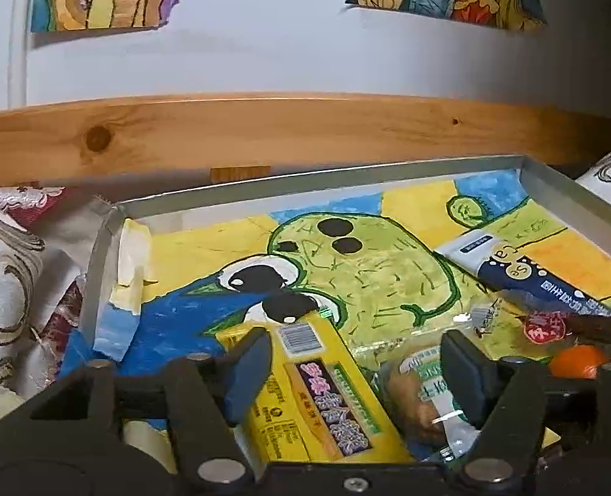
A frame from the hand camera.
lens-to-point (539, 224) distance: 0.33 m
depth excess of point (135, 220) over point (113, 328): 0.09 m
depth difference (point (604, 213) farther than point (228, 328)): 0.04 m
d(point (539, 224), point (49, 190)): 0.37 m
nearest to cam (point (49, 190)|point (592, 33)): point (49, 190)
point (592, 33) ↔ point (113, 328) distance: 0.60 m
